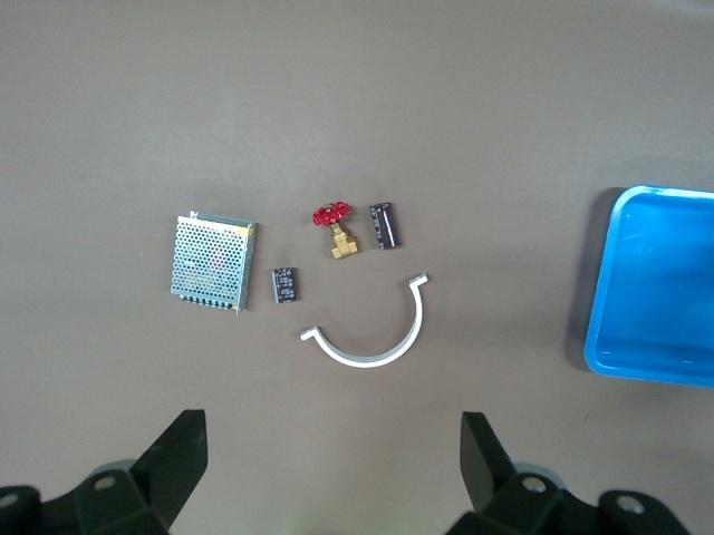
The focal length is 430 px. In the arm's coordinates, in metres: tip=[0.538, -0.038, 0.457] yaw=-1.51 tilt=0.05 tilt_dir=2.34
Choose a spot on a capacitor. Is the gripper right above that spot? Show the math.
Capacitor: at (385, 223)
Where the gripper would land: (366, 276)
Offset right in the image ≈ 0.028 m
Offset up in the image ≈ 0.075 m
Image right, in the arm's axes = (cos(yaw), sin(yaw)) = (cos(-1.51), sin(-1.51)) = (0.061, -0.998)
Image up, in the arm's axes = (-sin(yaw), cos(yaw)) = (0.998, 0.061)
Move = offset right × image right + offset up × image up = 0.028 × (0.061, -0.998) + 0.075 × (0.998, 0.061) = (0.077, -0.023) m
Target = tip + move = (0.538, -0.038) + (0.077, -0.023) = (0.615, -0.061) m
Length of the move = √(0.077² + (-0.023)²) = 0.080 m
Lined up (within 0.02 m)? 0.080 ≥ 0.02, so no
